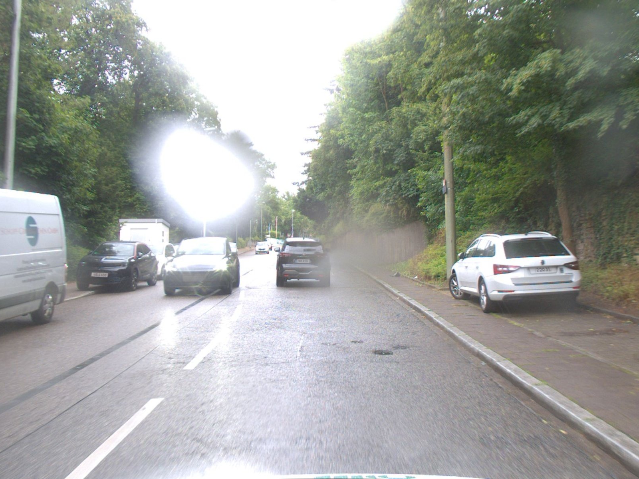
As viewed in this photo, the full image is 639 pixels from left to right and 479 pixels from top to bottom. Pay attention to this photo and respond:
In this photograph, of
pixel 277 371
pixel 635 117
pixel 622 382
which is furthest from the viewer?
pixel 635 117

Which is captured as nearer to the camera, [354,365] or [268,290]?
[354,365]

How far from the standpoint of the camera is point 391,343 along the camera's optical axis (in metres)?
9.83

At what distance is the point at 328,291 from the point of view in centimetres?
2067

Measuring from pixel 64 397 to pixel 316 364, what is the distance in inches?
119

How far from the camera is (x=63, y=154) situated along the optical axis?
20916mm

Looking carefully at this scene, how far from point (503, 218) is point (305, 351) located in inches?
537

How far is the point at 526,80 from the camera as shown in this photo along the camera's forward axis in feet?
42.1

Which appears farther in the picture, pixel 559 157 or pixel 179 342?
pixel 559 157

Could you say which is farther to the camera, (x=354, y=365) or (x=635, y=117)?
(x=635, y=117)

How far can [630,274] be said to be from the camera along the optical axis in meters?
12.3

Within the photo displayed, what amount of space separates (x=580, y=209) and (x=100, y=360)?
1299 cm

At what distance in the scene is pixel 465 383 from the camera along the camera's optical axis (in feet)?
23.4

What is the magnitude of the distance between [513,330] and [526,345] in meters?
1.60

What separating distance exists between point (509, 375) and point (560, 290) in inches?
184

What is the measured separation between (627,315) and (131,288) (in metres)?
14.7

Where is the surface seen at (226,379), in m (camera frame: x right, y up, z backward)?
(-1.05, -1.51, -7.32)

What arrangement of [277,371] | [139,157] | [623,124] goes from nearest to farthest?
[277,371] → [623,124] → [139,157]

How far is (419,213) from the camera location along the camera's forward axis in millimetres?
34565

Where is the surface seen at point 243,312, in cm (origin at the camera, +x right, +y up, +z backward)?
(-164, -149, -1387)

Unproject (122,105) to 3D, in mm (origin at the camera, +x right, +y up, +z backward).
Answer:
(-17878, 11540, -58676)

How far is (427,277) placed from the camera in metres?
22.3

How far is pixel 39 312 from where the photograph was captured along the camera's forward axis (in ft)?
40.5
